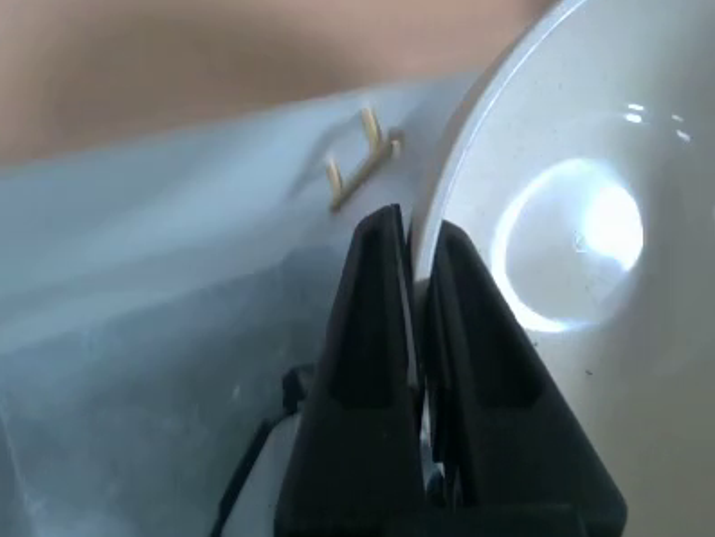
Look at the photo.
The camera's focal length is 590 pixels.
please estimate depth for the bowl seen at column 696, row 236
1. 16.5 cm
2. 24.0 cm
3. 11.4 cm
1
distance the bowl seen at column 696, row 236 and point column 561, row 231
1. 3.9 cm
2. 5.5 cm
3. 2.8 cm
1
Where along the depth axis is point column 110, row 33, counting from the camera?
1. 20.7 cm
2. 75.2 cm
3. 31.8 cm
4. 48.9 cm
1
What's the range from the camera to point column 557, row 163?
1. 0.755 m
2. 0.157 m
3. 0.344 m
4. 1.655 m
2
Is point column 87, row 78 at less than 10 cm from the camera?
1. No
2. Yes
1
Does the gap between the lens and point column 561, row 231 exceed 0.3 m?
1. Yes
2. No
2
